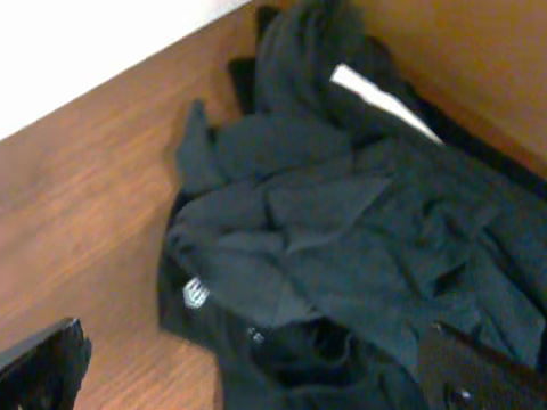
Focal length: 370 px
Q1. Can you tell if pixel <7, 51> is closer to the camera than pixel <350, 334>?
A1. no

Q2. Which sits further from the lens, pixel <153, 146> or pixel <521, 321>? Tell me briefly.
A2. Measured from the camera, the farther of pixel <521, 321> and pixel <153, 146> is pixel <153, 146>.

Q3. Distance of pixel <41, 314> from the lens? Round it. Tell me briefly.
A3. The distance between the lens and pixel <41, 314> is 23 cm.

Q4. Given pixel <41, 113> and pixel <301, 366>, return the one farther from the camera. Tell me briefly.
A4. Of the pair pixel <41, 113> and pixel <301, 366>, the one farther out is pixel <41, 113>.

